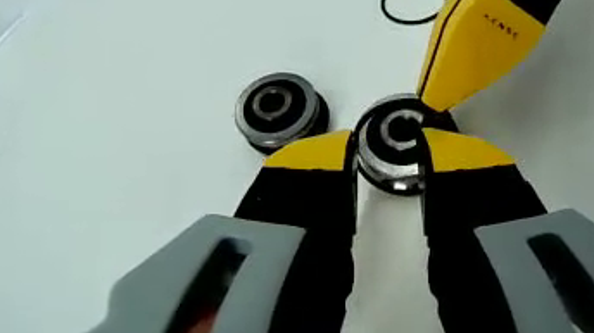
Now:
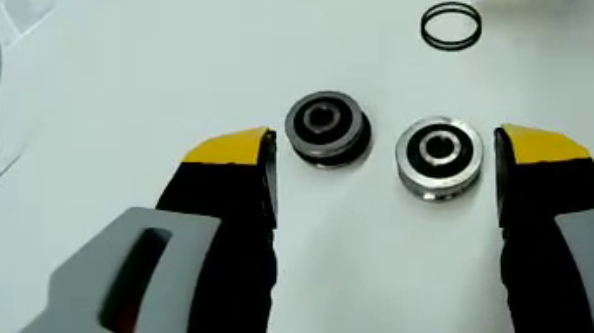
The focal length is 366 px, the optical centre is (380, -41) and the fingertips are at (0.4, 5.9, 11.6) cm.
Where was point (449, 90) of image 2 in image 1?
[412, 65]
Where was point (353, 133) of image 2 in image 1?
[307, 118]
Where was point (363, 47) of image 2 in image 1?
[320, 26]
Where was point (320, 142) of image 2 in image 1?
[271, 130]
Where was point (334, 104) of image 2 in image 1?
[285, 87]
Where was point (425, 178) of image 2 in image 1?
[389, 165]
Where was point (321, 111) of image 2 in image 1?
[272, 96]
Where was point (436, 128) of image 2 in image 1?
[398, 107]
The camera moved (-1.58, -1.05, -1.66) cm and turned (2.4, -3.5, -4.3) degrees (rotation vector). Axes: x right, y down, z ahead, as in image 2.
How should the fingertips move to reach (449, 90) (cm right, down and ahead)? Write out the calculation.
Same point in image 1: (412, 65)
Lens distortion: too large to triangulate
Depth: about 20.5 cm
Right of the camera: about 4.1 cm
Down from the camera: about 7.8 cm
Offset = (right, down, depth) - fingertips = (4.1, 7.8, 20.5) - (0.4, 5.9, 11.6) = (3.7, 1.9, 8.9) cm
Between the fingers? no
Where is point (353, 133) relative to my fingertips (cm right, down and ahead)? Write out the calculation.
Same point in image 1: (307, 118)
Lens distortion: too large to triangulate
Depth: about 16.6 cm
Right of the camera: about -1.3 cm
Down from the camera: about 8.6 cm
Offset = (right, down, depth) - fingertips = (-1.3, 8.6, 16.6) - (0.4, 5.9, 11.6) = (-1.7, 2.7, 5.0) cm
Between the fingers? no
